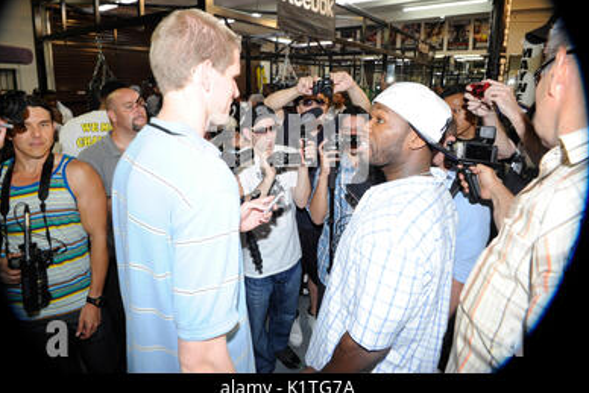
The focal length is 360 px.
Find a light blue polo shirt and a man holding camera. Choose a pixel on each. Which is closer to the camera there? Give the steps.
Light blue polo shirt: at (179, 249), depth ≈ 66.8 cm
Man holding camera: at (529, 225), depth ≈ 75.9 cm
Compare the depths: 66.8 < 75.9
Closer: light blue polo shirt
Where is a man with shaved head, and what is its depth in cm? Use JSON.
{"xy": [105, 167], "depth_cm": 157.7}
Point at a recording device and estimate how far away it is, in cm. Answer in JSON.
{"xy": [32, 270], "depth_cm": 115.7}
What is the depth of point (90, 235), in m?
1.27
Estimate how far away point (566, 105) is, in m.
0.77
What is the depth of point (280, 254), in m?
1.48
